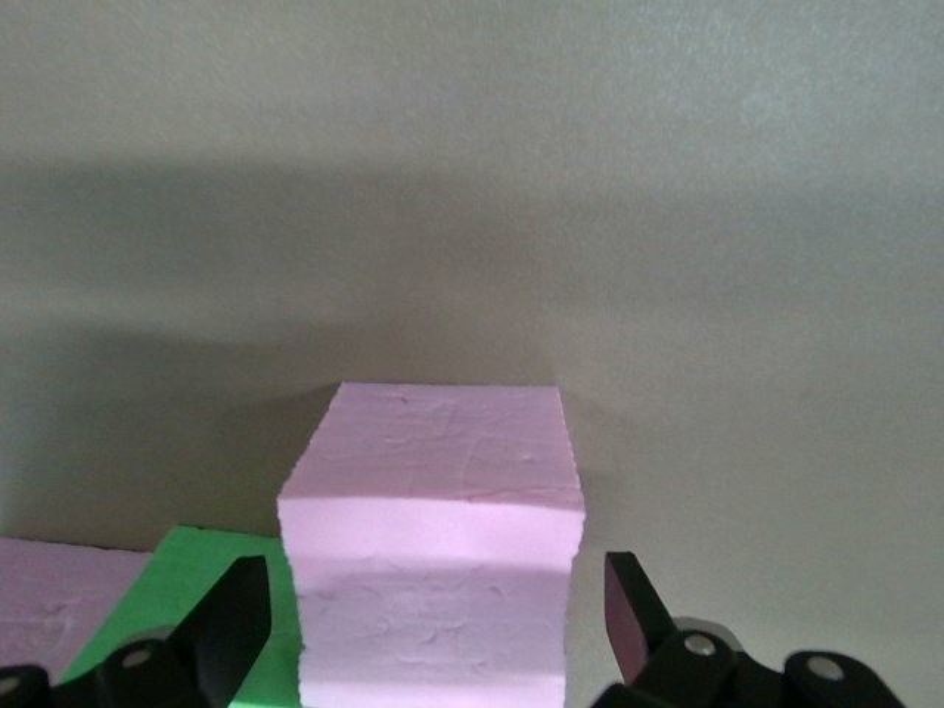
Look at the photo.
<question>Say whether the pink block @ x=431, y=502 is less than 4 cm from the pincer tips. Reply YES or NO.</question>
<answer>NO</answer>
